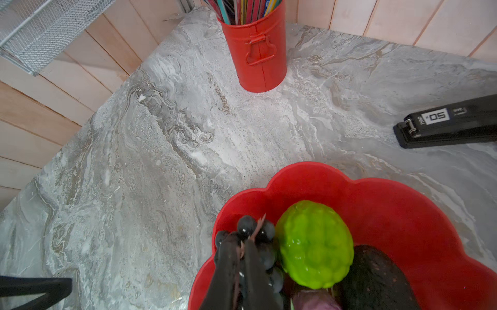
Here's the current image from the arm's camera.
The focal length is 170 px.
The black stapler, left or right of the fingertips, and how much?
a) 0.221 meters left
b) 0.221 meters right
b)
Distance of the bumpy green ball from the gripper fingertips?
a) 0.085 meters
b) 0.048 meters
a)
right of the claw: the red scalloped fruit bowl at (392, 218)?
a) Yes
b) No
a)
how far ahead of the gripper tips is the red scalloped fruit bowl along its axis
a) 0.059 meters
b) 0.095 meters
c) 0.152 meters
a)
